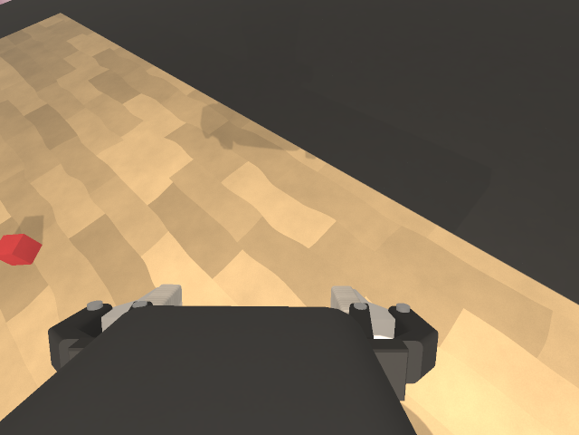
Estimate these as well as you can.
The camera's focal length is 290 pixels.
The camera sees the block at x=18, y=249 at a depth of 28.8 centimetres.
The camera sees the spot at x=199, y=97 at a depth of 43.5 centimetres.
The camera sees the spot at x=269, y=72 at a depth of 159.7 centimetres.
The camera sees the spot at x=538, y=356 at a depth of 20.1 centimetres.
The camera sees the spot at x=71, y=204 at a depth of 34.2 centimetres.
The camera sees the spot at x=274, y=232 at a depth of 28.5 centimetres.
